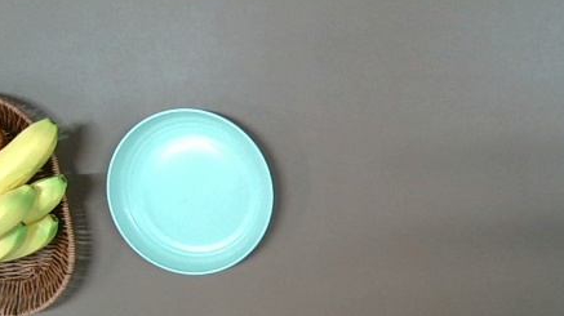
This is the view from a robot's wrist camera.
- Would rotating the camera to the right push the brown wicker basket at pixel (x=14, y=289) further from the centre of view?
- Yes
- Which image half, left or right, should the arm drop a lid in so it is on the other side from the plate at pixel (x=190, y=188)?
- Right
